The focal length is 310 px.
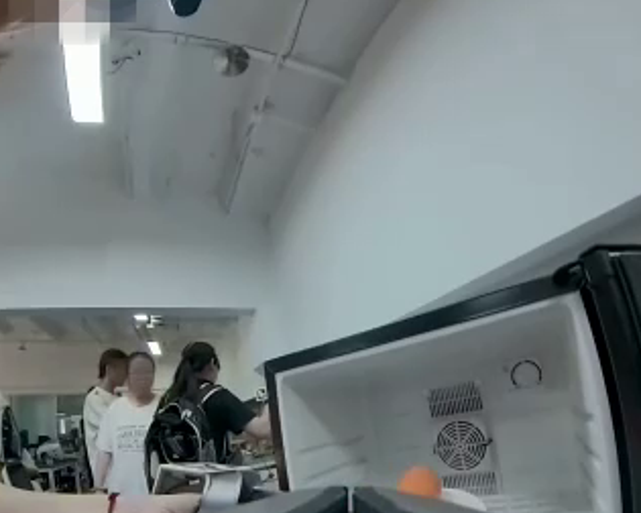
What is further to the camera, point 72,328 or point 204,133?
point 72,328

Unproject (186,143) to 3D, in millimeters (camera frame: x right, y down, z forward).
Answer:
(-1130, -994, 2592)

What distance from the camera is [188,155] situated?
2719mm

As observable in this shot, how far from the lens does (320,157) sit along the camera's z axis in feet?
7.577

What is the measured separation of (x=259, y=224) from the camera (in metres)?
3.357

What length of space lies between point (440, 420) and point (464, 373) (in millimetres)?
91

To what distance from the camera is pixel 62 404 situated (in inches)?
126.31

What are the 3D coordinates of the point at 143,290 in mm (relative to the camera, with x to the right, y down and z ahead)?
(-1575, 234, 2567)

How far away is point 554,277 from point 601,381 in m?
0.103

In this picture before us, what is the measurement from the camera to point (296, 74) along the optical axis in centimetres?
206.7

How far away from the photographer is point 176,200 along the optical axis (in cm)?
305.6

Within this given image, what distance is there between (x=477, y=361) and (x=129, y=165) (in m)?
3.066

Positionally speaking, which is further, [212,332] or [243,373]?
[212,332]

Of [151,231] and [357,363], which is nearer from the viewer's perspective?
[357,363]

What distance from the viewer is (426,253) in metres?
1.260

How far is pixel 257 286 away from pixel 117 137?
182.9 cm

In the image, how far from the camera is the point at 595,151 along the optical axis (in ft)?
2.191

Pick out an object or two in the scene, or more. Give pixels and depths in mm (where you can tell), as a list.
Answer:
- carrot (416, 483)
- fridge (503, 416): 380 mm
